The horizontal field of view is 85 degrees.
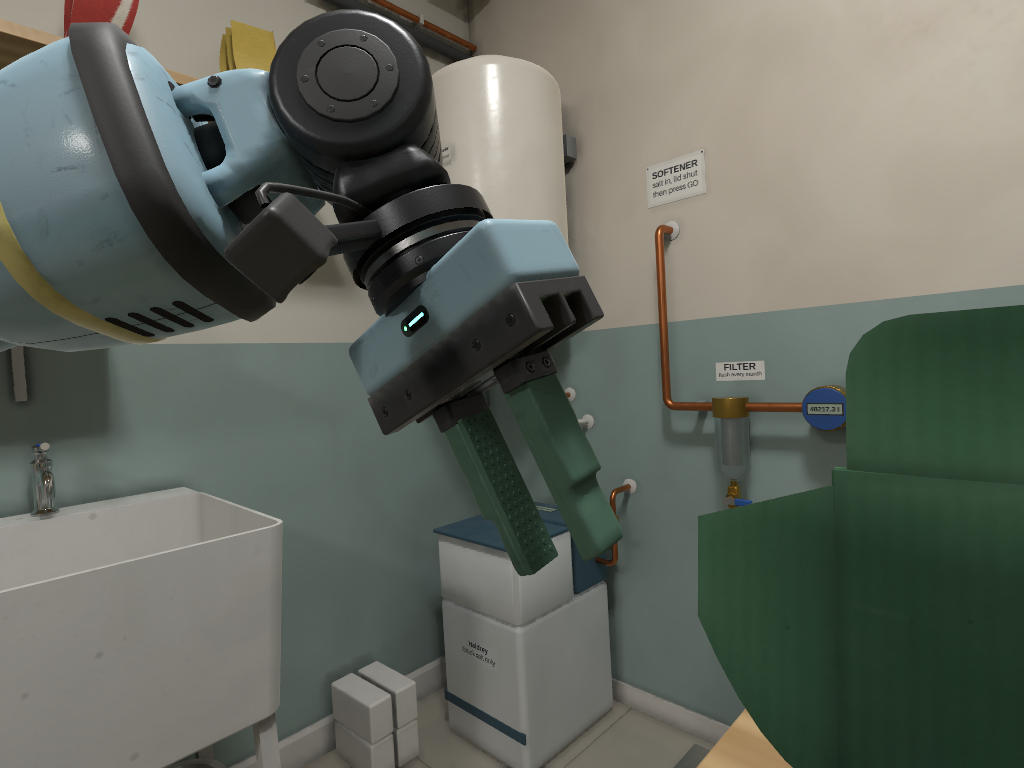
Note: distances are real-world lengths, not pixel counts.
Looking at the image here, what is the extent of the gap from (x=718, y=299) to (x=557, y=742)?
4.348 feet

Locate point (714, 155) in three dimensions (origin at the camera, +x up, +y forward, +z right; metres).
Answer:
(0.617, 1.508, 0.547)

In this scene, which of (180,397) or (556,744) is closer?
(180,397)

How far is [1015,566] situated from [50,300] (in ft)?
1.184

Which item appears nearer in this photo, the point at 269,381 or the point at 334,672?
the point at 269,381

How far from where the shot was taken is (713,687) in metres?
1.601

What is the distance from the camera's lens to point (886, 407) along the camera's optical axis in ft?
0.720

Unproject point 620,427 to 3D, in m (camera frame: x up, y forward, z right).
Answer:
(-0.138, 1.768, 0.344)

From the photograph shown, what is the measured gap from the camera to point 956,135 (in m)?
1.155

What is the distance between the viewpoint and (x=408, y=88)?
232 millimetres

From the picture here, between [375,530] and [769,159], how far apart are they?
5.117 feet

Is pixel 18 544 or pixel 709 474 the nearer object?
pixel 18 544

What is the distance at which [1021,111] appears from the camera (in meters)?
1.085

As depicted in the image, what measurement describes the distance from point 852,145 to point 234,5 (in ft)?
5.356

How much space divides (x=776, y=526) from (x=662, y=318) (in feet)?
4.482

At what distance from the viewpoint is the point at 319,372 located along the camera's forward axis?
1679 millimetres

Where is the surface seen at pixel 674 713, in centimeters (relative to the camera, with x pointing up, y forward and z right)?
(-99.5, 168.6, 49.1)

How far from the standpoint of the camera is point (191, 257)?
0.700 ft

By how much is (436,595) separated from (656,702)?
0.793 m

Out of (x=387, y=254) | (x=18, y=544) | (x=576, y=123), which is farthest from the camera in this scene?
(x=576, y=123)

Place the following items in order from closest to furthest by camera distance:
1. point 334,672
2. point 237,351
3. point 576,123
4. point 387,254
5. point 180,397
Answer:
1. point 387,254
2. point 180,397
3. point 237,351
4. point 334,672
5. point 576,123

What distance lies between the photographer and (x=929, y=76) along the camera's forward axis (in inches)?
46.43

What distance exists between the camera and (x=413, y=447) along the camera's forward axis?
1918 mm
